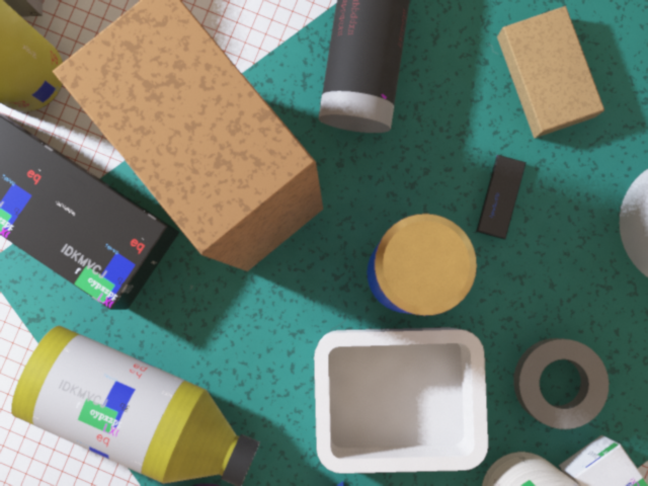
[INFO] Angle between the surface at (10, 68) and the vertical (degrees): 0
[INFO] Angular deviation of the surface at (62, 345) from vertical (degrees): 39
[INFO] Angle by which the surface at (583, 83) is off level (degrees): 0
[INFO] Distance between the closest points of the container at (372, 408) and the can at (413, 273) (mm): 11
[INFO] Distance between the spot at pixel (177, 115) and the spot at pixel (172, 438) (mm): 215
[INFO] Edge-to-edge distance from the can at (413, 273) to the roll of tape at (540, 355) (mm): 68
